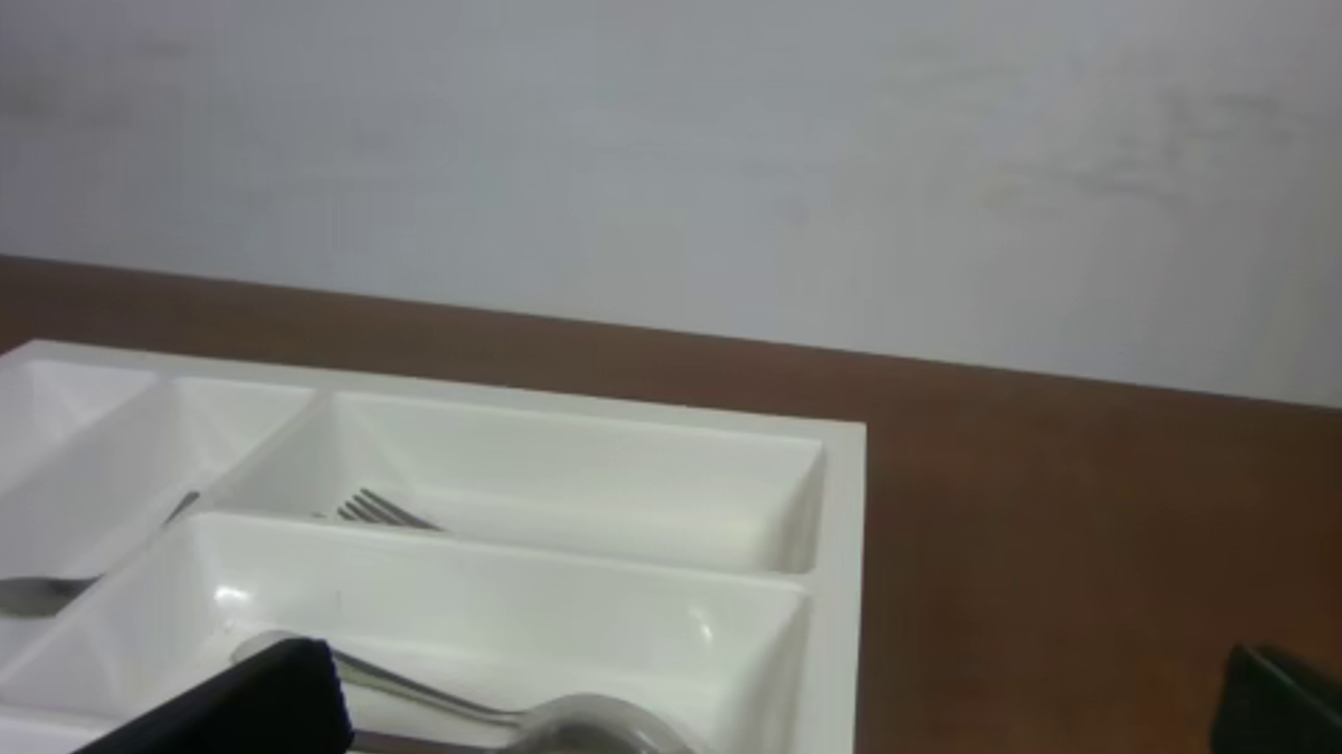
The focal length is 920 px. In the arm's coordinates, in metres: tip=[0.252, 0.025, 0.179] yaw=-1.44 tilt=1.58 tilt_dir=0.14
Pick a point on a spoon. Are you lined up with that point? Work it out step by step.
Spoon: at (592, 738)
Going straight down, the gripper lands: below the picture
Offset right in the picture ≈ -0.052 m
Offset up in the picture ≈ 0.156 m
Picture right, in the arm's axes = (cos(yaw), sin(yaw)) = (cos(-1.44), sin(-1.44)) = (0.130, -0.991)
Picture up, in the arm's axes = (-sin(yaw), cos(yaw)) = (0.991, 0.130)
Move = offset right × picture right + offset up × picture up = -0.052 × (0.130, -0.991) + 0.156 × (0.991, 0.130) = (0.148, 0.072) m
New position = tip + move = (0.252, 0.025) + (0.148, 0.072) = (0.400, 0.097) m
Distance to move = √(0.148² + 0.072²) = 0.165 m
Lined up (within 0.02 m)? 0.165 ≥ 0.02, so no
